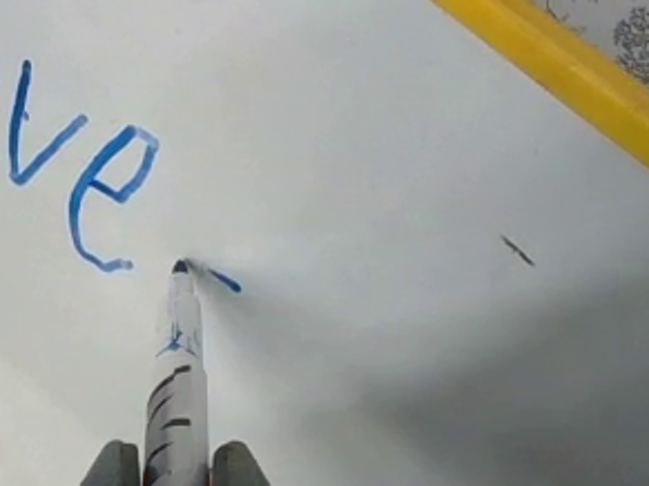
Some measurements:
[request] The spot at (23, 67) — depth (centimetres)? Digits only.
[reply] 20.3
[request] Range to the whiteboard near (478, 246) (centimetres)? Digits only.
[reply] 14.5
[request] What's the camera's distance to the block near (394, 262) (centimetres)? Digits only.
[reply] not in view
[request] Compute the norm of the vector from the spot at (558, 277) to the spot at (442, 451). Report lengths in centimetres. Digits only.
[reply] 4.2
